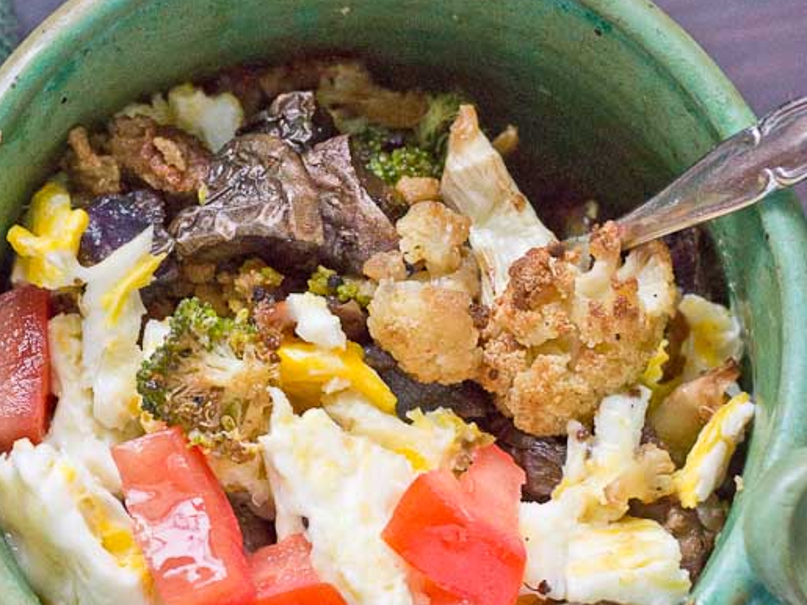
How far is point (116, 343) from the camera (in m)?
0.52
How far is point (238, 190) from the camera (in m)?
0.52
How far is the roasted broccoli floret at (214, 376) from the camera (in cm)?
50.7
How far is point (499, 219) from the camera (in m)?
0.52
